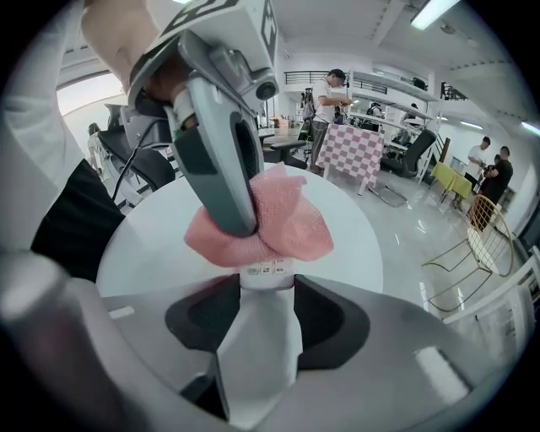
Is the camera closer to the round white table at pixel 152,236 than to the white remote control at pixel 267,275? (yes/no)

no

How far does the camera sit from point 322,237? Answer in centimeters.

approximately 9.0 centimeters

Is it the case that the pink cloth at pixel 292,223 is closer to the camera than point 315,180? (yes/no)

yes

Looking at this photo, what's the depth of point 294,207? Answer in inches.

approximately 3.8 inches

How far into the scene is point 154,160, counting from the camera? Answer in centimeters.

approximately 65.0 centimeters

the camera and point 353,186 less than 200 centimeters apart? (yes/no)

yes

